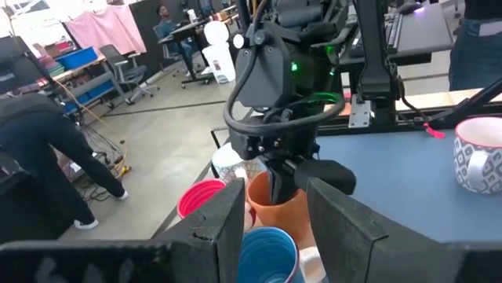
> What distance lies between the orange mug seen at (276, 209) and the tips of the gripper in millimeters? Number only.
249
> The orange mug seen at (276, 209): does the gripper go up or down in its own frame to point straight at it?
down
